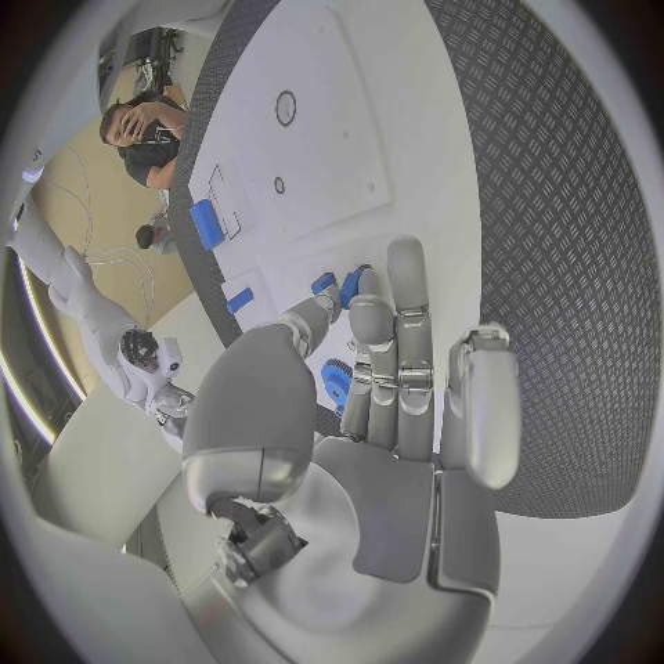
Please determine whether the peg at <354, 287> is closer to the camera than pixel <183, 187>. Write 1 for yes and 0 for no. 1
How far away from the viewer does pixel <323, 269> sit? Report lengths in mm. 154 millimeters
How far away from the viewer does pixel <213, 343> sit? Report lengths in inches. 41.6 inches
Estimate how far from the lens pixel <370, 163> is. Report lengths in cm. 9.3 centimeters
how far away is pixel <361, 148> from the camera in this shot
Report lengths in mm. 91 millimeters
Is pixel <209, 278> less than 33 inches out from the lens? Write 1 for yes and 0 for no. 1
